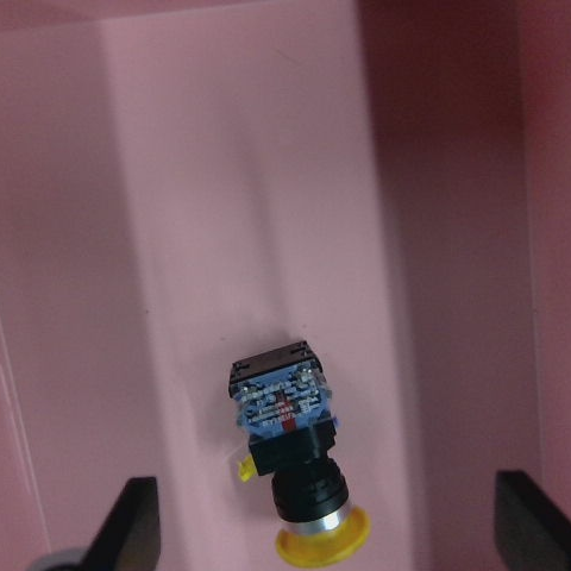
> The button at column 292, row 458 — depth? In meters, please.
Estimated at 0.205 m.
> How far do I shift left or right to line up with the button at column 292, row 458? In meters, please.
Close to 0.009 m to the left.
